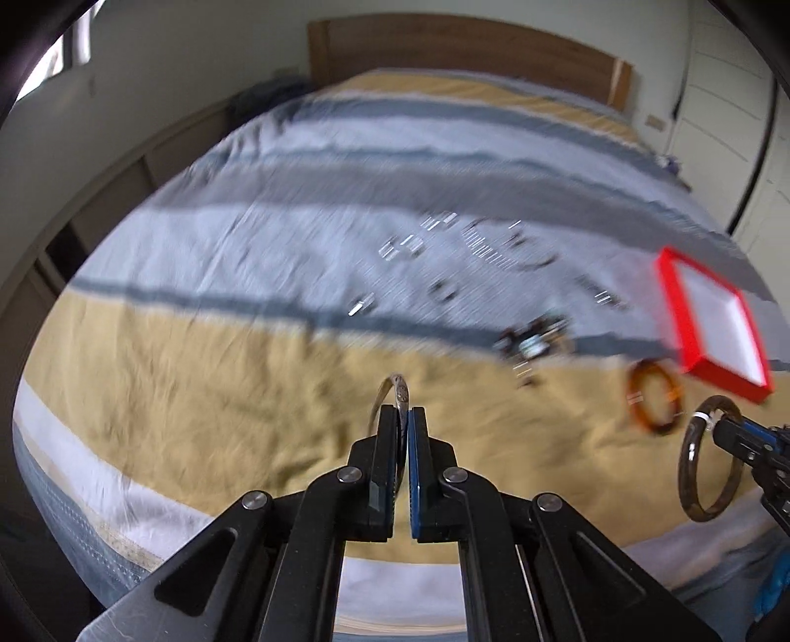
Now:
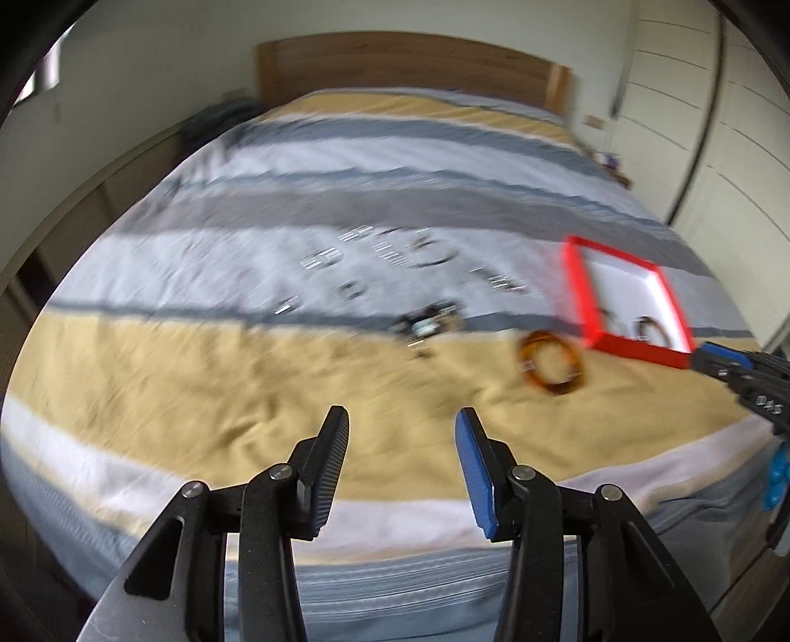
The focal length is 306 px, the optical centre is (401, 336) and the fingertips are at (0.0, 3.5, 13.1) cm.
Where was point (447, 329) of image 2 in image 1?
[556, 351]
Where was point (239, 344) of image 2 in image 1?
[300, 352]
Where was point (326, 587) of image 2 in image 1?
out of view
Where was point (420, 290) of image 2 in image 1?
[522, 298]
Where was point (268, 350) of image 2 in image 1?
[339, 364]
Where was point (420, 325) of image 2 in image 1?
[528, 345]
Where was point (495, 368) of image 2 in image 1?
[606, 403]
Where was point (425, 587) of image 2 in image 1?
out of view
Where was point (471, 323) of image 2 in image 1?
[581, 345]
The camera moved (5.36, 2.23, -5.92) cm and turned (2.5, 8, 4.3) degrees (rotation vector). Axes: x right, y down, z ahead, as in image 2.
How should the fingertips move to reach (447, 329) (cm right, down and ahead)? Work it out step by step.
In image 1: (556, 351)
Lens distortion: too large to triangulate
Depth by eye ~ 31.9 cm
Right of the camera = (x - centre x) * depth / focal length = (447 - 401) * 31.9 / 306 = 4.8 cm
Down from the camera = (y - centre y) * depth / focal length = (329 - 336) * 31.9 / 306 = -0.7 cm
Offset = (right, down, depth) - fingertips = (4.8, -0.7, 31.9) - (0.0, 3.5, 13.1) = (4.8, -4.2, 18.8) cm
Between the fingers? no
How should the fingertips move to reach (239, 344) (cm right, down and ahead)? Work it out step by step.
In image 1: (300, 352)
Lens distortion: significant, but it mostly cancels in the depth
Without the rotation = (300, 352) rotated by (-2.5, -8, -4.3) degrees = (252, 376)
Parallax in y = 376 - 344 = 32 px
Pixels from centre = 376 - 336 = 40 px
Depth = (focal length * move down - pixels from centre * move ahead) / parallax = (306 * 2.23 - 40 * (-5.92)) / 32 = (682.38 - (-236.8)) / 32 = 919.18 / 32 = 28.7 cm
Right of the camera ~ -17.0 cm
Down from the camera ~ 0.9 cm
Offset = (right, down, depth) - fingertips = (-17.0, 0.9, 28.7) - (0.0, 3.5, 13.1) = (-17.0, -2.6, 15.6) cm
Between the fingers? no
